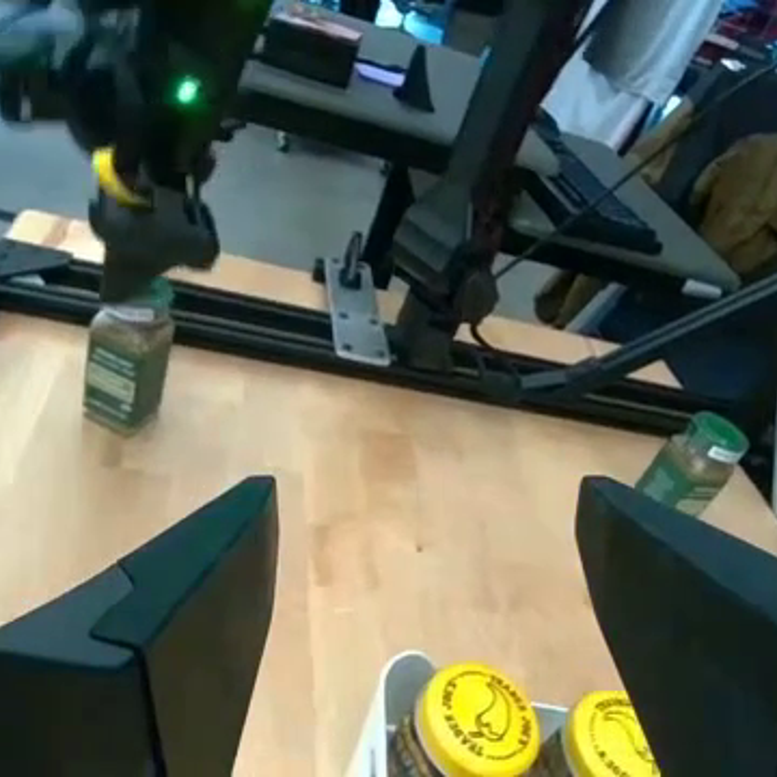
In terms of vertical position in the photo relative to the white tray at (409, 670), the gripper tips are further up.
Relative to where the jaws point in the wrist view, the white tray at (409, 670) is 17.4 cm down.
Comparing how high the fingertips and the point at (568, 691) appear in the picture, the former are higher.
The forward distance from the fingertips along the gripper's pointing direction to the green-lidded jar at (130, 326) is 33.7 cm.
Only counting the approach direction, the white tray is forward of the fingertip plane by 16.4 cm.
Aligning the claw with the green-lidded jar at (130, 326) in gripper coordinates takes 16.1 cm left and 5.5 cm down.
